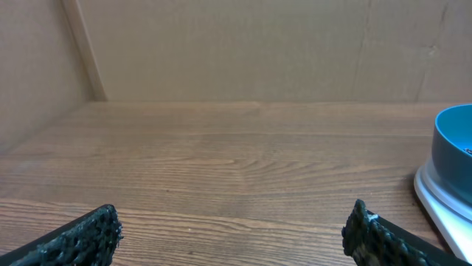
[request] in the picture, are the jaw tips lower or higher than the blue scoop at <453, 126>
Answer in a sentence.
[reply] The jaw tips are lower in the picture.
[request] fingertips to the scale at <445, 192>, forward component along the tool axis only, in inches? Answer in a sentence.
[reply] To be level with the scale at <445, 192>, the gripper must still advance 5.5 inches.
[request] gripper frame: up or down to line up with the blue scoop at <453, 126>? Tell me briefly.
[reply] Go down.
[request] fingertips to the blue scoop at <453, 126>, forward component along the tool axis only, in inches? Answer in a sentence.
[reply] To be level with the blue scoop at <453, 126>, the gripper must still advance 8.3 inches.
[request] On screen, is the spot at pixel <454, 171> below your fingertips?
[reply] No.
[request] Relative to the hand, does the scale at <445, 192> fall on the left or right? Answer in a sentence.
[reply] The lateral correction needed for the scale at <445, 192> is to the right.
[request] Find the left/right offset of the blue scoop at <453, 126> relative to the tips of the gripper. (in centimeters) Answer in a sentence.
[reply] The lateral offset of the blue scoop at <453, 126> from the gripper fingertips is 28.0 centimeters right.
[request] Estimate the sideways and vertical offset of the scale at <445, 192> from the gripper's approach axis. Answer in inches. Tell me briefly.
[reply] It's 9.2 inches right and 4.1 inches down.
